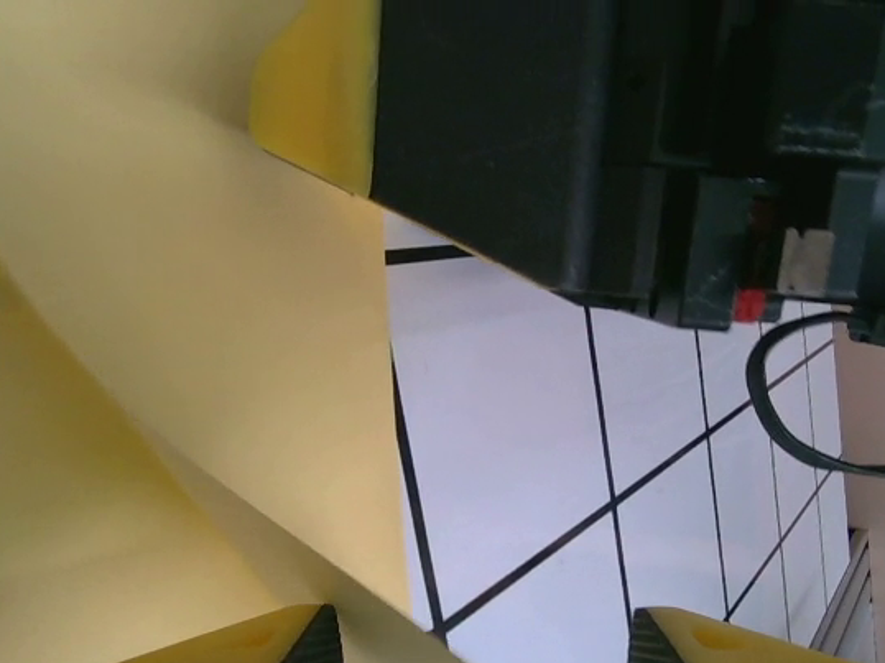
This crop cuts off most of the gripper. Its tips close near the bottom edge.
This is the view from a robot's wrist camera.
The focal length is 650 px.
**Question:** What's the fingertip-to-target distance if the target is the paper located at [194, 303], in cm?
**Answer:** 8.4

